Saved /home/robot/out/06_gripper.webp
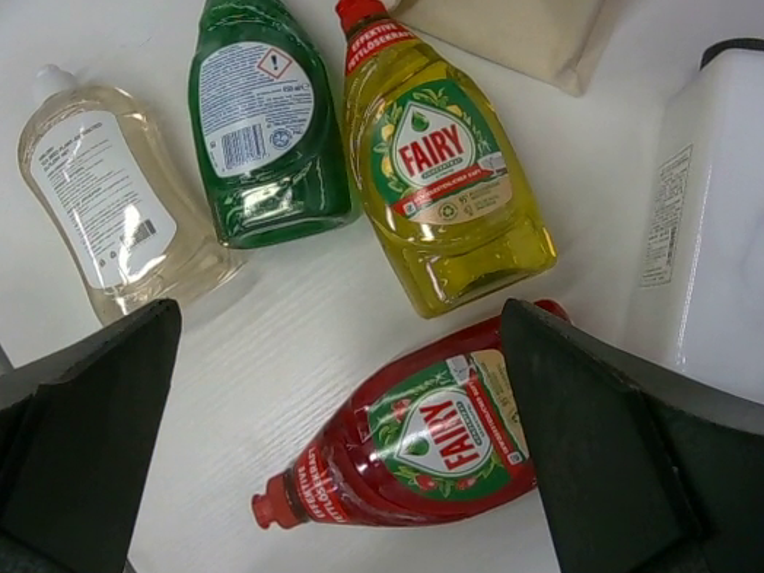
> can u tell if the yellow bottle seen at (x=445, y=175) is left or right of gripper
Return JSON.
{"result": "right"}
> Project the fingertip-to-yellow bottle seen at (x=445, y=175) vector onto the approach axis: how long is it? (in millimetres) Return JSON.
{"result_mm": 149}
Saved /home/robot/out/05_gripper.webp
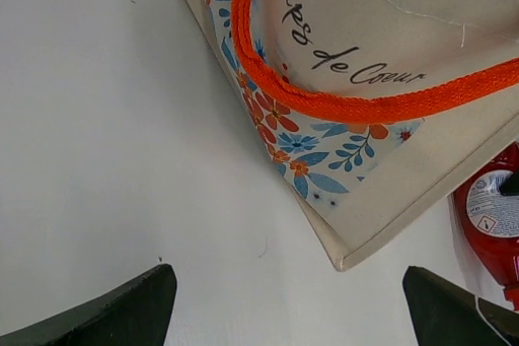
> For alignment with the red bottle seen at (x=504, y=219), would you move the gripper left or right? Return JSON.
{"result": "right"}
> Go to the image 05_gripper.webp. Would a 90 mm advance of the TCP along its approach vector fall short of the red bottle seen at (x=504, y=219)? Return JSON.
{"result": true}
